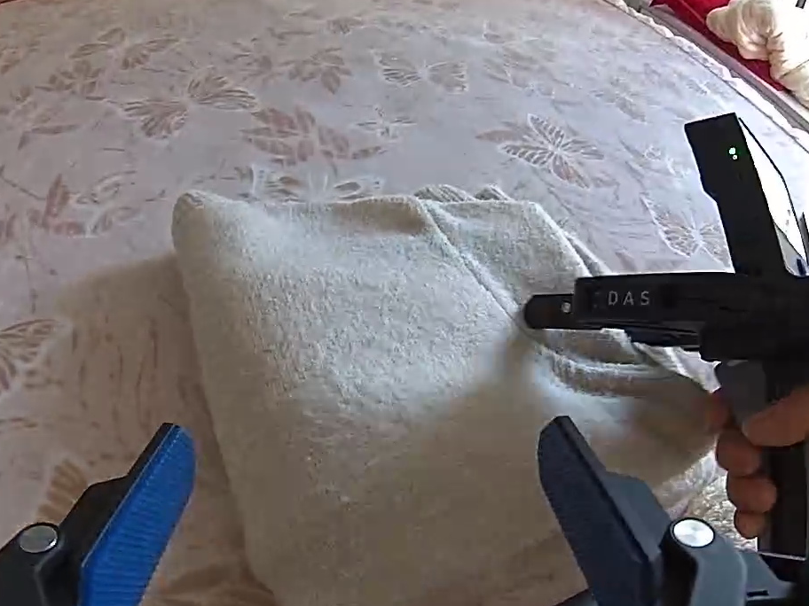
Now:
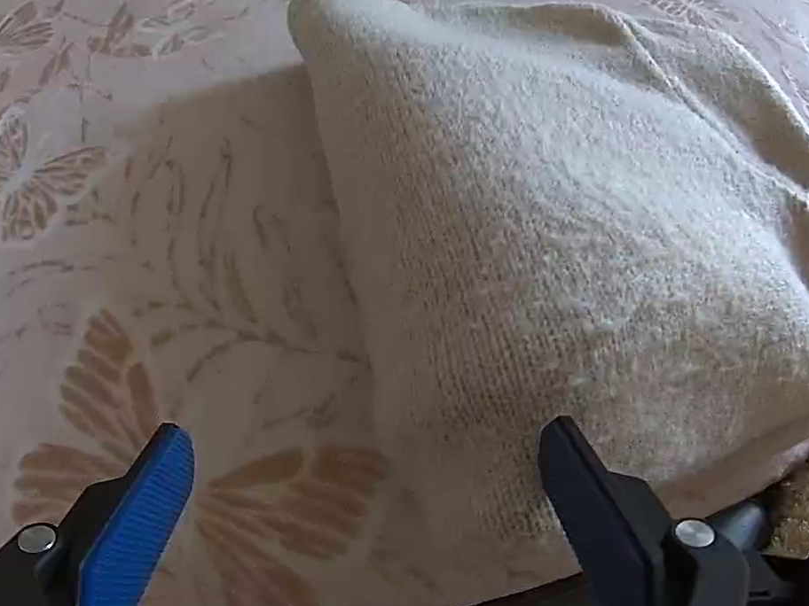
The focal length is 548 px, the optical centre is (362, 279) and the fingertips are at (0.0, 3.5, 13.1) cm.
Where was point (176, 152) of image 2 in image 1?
[112, 327]
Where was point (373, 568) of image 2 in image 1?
out of view
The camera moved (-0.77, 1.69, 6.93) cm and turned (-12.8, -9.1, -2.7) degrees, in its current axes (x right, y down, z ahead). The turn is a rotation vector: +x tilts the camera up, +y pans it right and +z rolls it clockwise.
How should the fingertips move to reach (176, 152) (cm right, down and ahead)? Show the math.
In image 1: (112, 327)
Lens distortion: too large to triangulate
Estimated depth ≈ 26.4 cm
Right of the camera ≈ -9.6 cm
Down from the camera ≈ -6.5 cm
From the fingertips = (right, down, depth) - fingertips = (-9.6, -6.5, 26.4) - (0.0, 3.5, 13.1) = (-9.6, -10.0, 13.3) cm
Is that point where the fingertips would close? no
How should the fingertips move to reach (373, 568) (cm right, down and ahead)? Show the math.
In image 1: out of view, so can't triangulate
Estimated depth ≈ 17.9 cm
Right of the camera ≈ 0.4 cm
Down from the camera ≈ 10.5 cm
From the fingertips = (right, down, depth) - fingertips = (0.4, 10.5, 17.9) - (0.0, 3.5, 13.1) = (0.4, 7.0, 4.8) cm
Is that point where the fingertips would close? no
